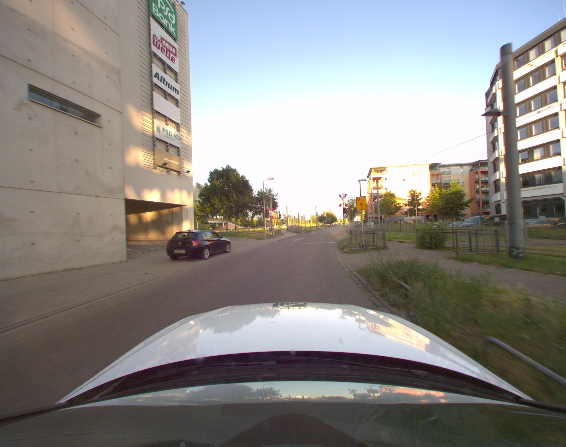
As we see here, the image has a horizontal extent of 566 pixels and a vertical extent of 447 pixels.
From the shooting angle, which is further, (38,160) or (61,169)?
(61,169)

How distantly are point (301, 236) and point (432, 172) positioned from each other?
2022 inches

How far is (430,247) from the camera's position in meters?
10.1

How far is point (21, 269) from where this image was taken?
262 inches

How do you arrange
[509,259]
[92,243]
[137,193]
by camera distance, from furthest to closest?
[137,193], [92,243], [509,259]

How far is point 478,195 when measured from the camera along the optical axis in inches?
2347

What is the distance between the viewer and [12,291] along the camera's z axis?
529 cm

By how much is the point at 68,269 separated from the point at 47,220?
6.00 ft

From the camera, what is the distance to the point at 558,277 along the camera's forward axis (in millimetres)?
4864

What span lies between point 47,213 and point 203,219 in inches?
1207

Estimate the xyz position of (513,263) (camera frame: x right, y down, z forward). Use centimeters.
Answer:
(649, 117, 608)

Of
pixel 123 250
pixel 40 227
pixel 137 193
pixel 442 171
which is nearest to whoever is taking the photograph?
pixel 40 227

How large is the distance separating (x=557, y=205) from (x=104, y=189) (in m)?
47.1

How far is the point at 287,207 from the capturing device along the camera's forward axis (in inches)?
2192

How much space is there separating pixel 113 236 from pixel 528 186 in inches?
1718

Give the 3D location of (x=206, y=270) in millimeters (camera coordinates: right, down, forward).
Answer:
(-2999, 1788, 7931)

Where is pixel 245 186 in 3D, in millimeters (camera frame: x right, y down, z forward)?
(-6614, -5690, 33640)

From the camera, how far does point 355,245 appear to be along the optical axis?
1359 centimetres

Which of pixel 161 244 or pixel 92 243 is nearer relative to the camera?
pixel 92 243

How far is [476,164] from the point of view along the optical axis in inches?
2422

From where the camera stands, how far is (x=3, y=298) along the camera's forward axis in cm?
469

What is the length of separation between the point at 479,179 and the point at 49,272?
81.1m

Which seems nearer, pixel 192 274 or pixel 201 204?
pixel 192 274
